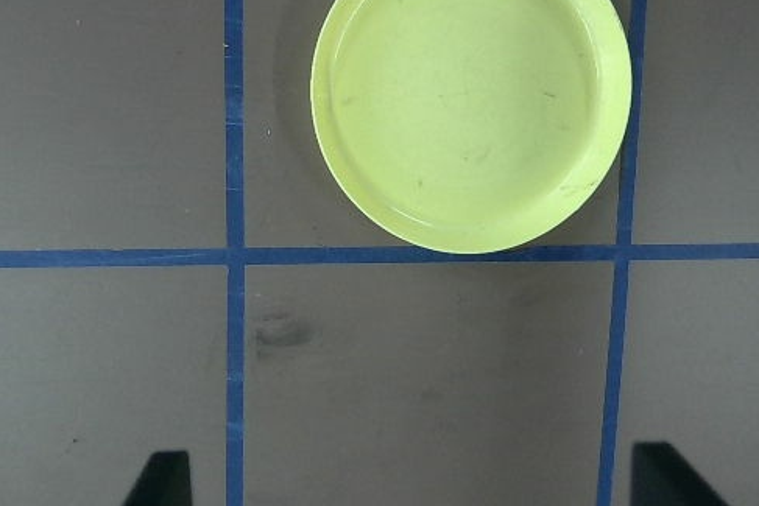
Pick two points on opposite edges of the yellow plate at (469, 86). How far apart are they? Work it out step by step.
Real span ≈ 18.5 cm
Edge pixels: (312, 86), (630, 86)
Span in the image = 630 - 312 = 318 px
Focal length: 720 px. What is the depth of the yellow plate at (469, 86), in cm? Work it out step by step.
Depth = focal length × real span / span in the image = 720 × 18.5 / 318 = 41.9 cm
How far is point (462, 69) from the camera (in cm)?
41.8
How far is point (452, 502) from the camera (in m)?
0.459
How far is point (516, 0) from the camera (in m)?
0.415
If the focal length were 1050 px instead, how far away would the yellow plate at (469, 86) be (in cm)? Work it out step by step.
Depth = focal length × real span / span in the image = 1050 × 18.5 / 318 = 61.1 cm
